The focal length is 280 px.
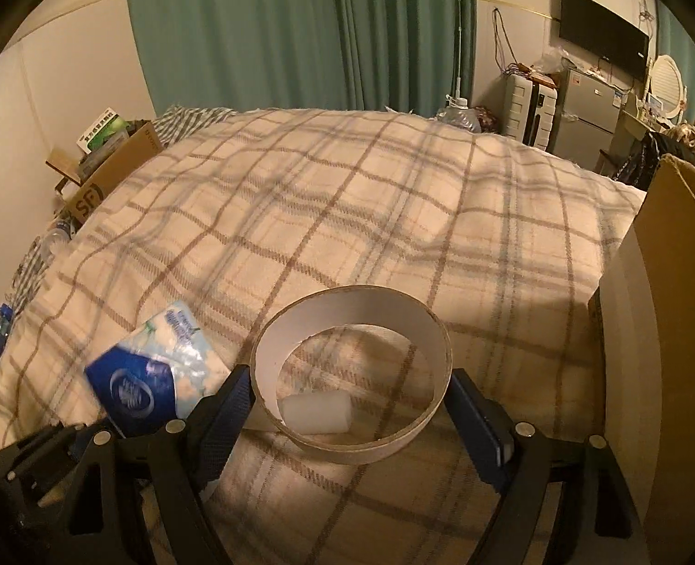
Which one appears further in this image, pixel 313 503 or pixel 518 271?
pixel 518 271

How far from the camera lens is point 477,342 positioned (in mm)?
141

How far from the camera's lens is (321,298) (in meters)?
0.136

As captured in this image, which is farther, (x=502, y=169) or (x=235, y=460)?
(x=502, y=169)

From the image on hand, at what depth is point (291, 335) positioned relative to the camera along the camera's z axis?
13.6 cm

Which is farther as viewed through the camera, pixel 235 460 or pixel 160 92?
pixel 160 92

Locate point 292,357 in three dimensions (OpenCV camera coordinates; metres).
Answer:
(-0.032, 0.043, 0.159)

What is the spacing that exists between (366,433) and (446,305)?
8.5cm

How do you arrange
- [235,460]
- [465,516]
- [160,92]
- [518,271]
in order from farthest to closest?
[160,92] > [518,271] > [235,460] > [465,516]

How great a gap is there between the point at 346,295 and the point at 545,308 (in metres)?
0.120

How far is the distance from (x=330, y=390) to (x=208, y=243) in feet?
0.467

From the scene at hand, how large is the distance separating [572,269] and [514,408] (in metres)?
0.106

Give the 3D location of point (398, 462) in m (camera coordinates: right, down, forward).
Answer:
(0.024, 0.086, 0.115)

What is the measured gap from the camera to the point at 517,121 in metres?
1.215

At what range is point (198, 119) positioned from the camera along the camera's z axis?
436 mm

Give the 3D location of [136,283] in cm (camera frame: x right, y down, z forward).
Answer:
(-14.9, -0.1, 16.1)

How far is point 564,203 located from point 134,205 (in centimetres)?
39.4

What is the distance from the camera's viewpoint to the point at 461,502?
0.304 feet

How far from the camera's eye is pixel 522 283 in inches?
6.03

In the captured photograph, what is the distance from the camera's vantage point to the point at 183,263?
18.6 centimetres

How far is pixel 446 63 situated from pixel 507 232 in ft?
6.720

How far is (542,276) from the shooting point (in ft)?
0.498

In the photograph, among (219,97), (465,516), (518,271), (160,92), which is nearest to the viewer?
(465,516)
